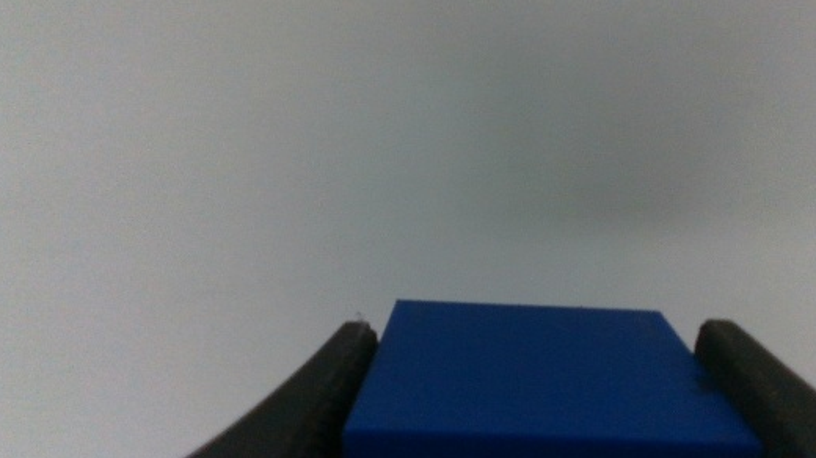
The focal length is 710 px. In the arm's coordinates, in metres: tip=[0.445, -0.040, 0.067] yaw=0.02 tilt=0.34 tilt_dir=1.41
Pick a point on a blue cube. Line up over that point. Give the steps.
Blue cube: at (540, 389)
Where the gripper would land: (526, 389)
Error right in the image: about 0.000 m
Error up in the image: about 0.005 m
Image right, in the arm's axes = (cos(yaw), sin(yaw)) = (cos(0.02), sin(0.02)) = (1.000, 0.020)
Image up, in the arm's axes = (-sin(yaw), cos(yaw)) = (-0.020, 1.000)
Move = error right * image right + error up * image up = 0.000 * (1.000, 0.020) + 0.005 * (-0.020, 1.000) = (0.000, 0.005) m
Target = tip + move = (0.445, -0.040) + (0.000, 0.005) = (0.445, -0.035) m
Length of the move = sqrt(0.000^2 + 0.005^2) = 0.005 m
Already lined up (within 0.02 m)? 0.005 < 0.02, so yes
